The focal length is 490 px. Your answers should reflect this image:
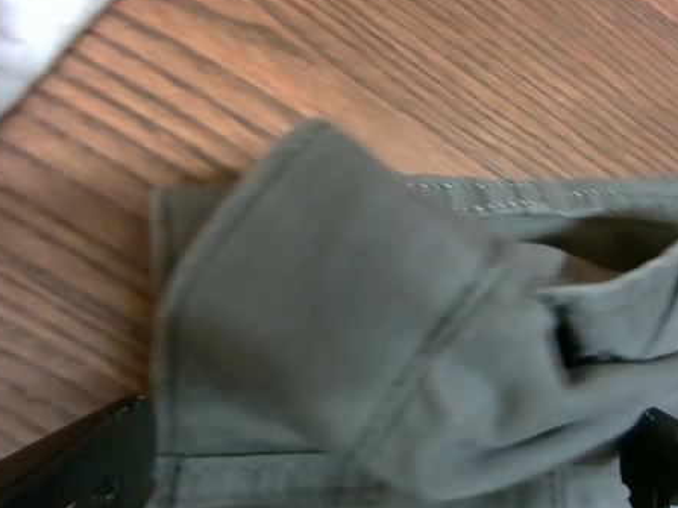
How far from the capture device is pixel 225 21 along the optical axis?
136 mm

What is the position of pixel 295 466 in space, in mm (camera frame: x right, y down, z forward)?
(-10, 50, 119)

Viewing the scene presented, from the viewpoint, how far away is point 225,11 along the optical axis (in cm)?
13.6

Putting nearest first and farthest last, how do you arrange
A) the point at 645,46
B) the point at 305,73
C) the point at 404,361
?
the point at 404,361
the point at 305,73
the point at 645,46

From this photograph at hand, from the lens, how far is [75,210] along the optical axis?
0.123 metres

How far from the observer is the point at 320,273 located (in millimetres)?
108

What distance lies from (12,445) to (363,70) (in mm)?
124

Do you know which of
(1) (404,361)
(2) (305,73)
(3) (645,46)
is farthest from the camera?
(3) (645,46)

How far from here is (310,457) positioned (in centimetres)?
11.9

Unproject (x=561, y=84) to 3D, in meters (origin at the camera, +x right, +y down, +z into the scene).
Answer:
(0.072, -0.055, 0.150)

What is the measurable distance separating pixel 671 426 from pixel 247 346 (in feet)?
0.272

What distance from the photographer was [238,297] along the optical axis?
110 millimetres

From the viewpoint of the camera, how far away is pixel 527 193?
139mm

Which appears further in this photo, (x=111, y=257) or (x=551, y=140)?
(x=551, y=140)

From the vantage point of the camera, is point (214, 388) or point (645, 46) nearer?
point (214, 388)

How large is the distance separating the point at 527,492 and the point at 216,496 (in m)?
0.077

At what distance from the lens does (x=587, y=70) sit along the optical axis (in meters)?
0.153

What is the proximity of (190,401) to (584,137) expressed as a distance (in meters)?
0.136

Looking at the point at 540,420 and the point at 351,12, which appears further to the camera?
the point at 351,12

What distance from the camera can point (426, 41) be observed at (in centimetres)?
14.5

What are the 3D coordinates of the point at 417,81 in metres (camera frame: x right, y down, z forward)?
(0.023, -0.051, 0.142)

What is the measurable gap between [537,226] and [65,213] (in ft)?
0.400

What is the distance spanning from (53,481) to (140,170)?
0.075 metres
